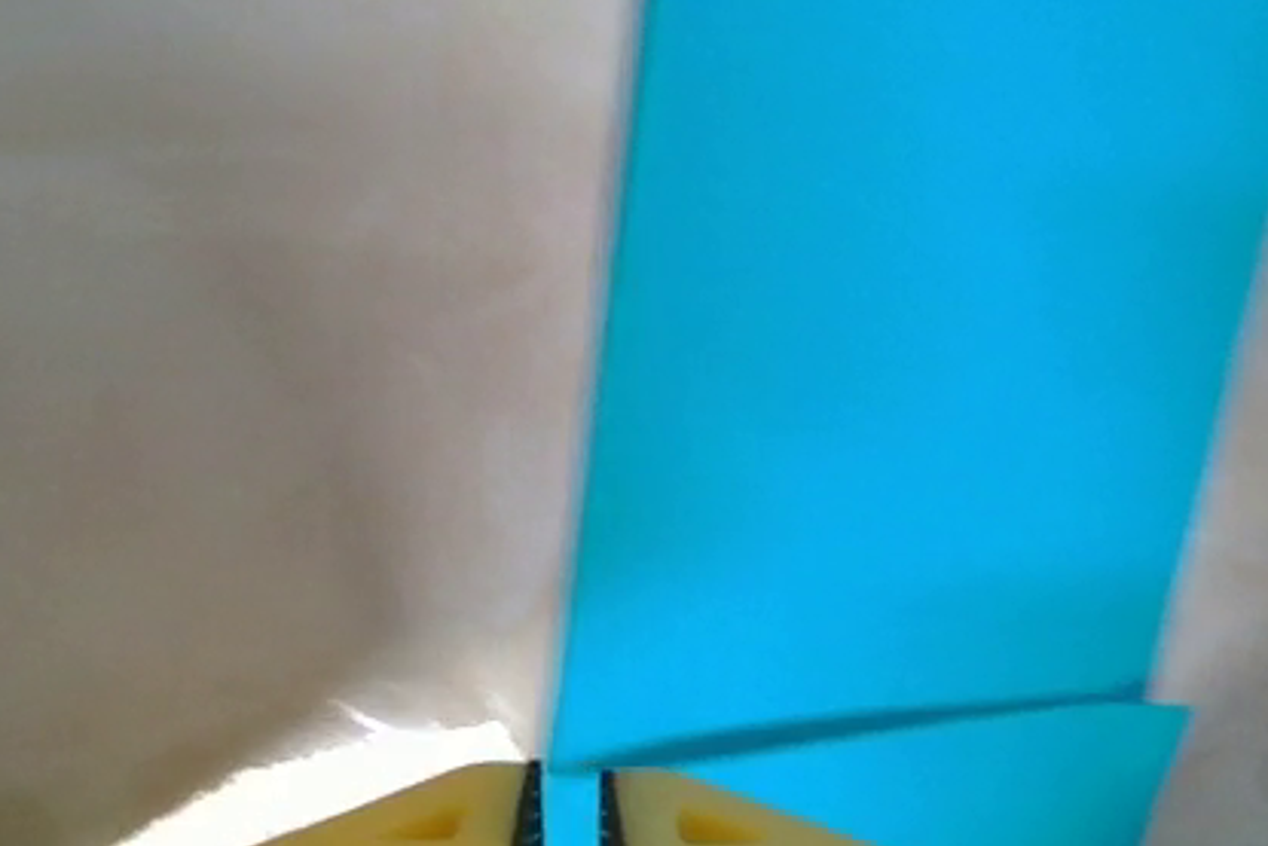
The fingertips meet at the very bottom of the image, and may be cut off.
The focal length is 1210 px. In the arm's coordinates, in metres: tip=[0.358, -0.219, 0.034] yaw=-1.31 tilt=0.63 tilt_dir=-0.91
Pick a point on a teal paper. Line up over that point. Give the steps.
Teal paper: pixel (973, 56)
Going straight down, the gripper lands at: (458, 724)
Error right in the picture ≈ 0.060 m
Error up in the picture ≈ 0.061 m
Picture right, in the arm's axes = (cos(yaw), sin(yaw)) = (cos(-1.31), sin(-1.31)) = (0.258, -0.966)
Picture up, in the arm's axes = (-sin(yaw), cos(yaw)) = (0.966, 0.258)
Move = error right * picture right + error up * picture up = 0.060 * (0.258, -0.966) + 0.061 * (0.966, 0.258) = (0.074, -0.042) m
Target = tip + move = (0.358, -0.219) + (0.074, -0.042) = (0.432, -0.261) m
Length of the move = sqrt(0.074^2 + (-0.042)^2) = 0.085 m
Already lined up (within 0.02 m)? 0.085 >= 0.02, so no
